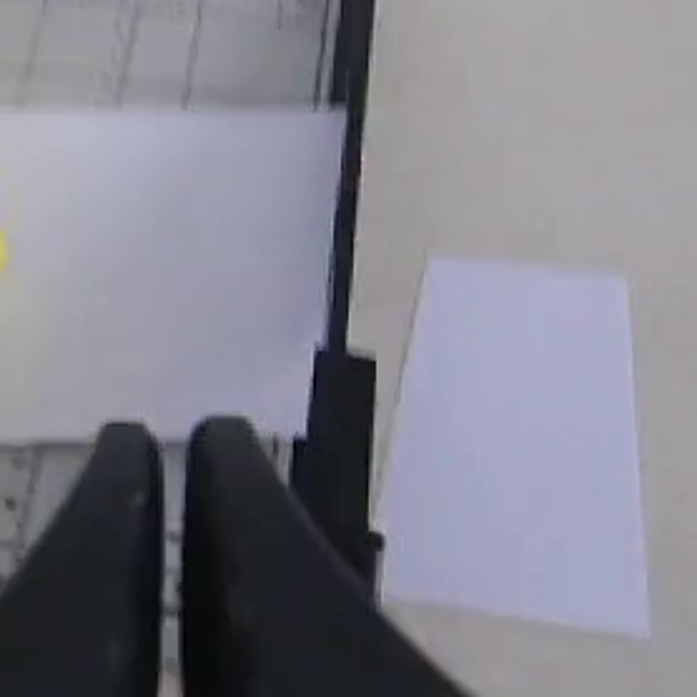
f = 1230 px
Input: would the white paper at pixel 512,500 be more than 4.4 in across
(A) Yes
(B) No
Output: B
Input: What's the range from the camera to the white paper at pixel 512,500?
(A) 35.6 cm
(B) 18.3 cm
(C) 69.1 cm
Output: A
